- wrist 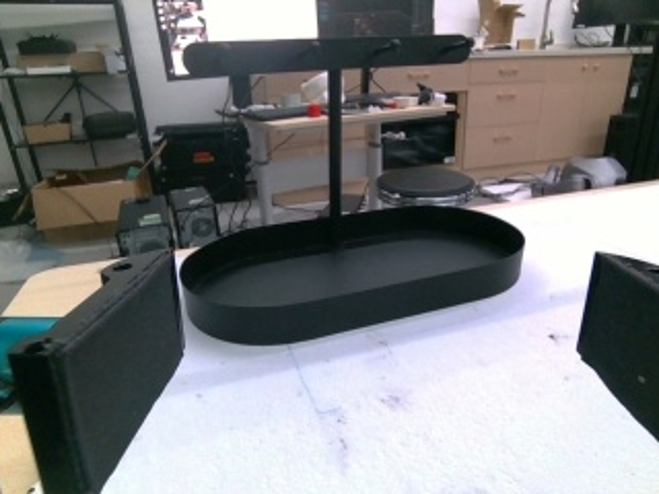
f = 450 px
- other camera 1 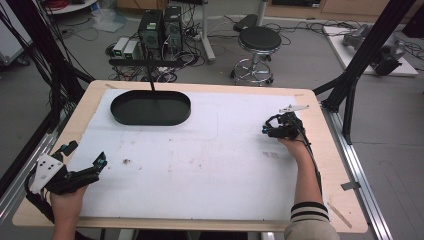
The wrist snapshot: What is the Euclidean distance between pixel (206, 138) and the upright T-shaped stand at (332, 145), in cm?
249 centimetres.
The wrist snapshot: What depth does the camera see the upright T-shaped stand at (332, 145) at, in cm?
41 centimetres.
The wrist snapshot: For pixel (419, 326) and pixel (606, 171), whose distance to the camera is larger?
Pixel (606, 171).
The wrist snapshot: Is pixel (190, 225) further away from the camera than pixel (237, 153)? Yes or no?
No.
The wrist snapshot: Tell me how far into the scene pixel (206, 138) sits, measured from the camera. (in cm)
272 centimetres.
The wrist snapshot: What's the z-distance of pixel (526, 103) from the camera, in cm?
294 centimetres.
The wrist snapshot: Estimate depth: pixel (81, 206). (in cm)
238 centimetres.
